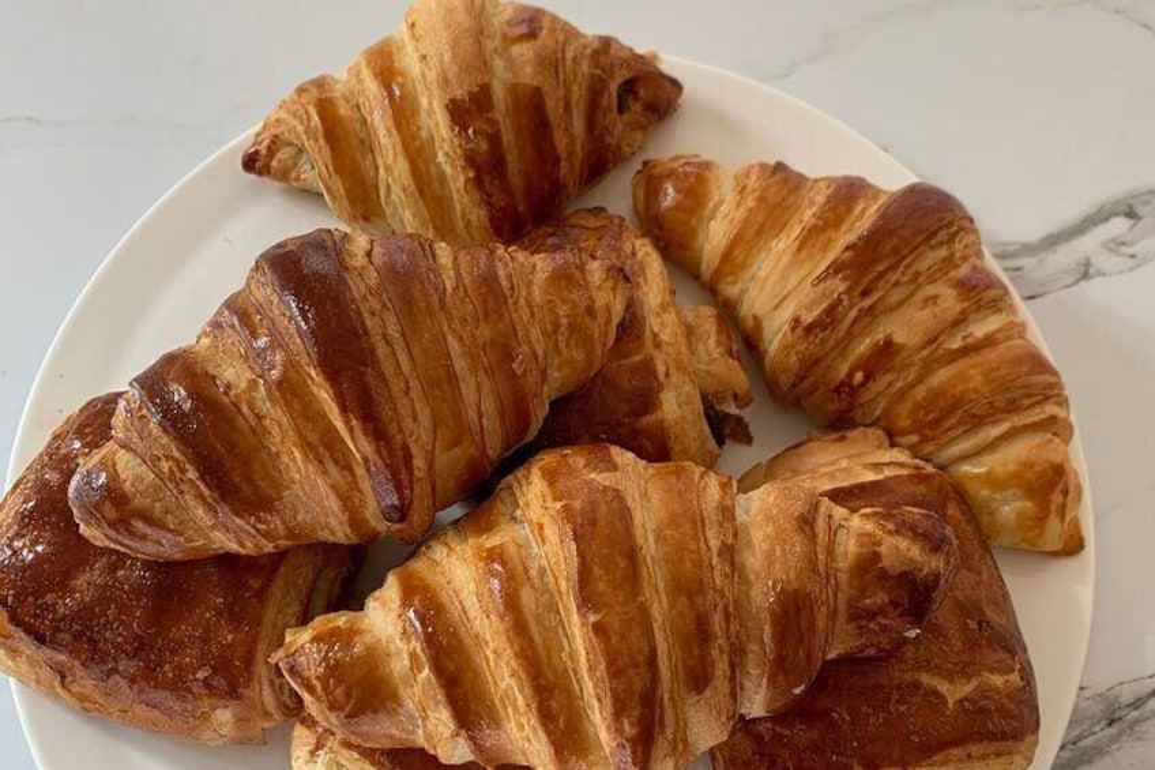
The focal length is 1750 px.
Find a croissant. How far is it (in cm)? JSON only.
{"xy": [617, 613], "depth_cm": 38.9}
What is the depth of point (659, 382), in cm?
45.6
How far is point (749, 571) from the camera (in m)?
0.406
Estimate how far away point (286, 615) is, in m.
0.445
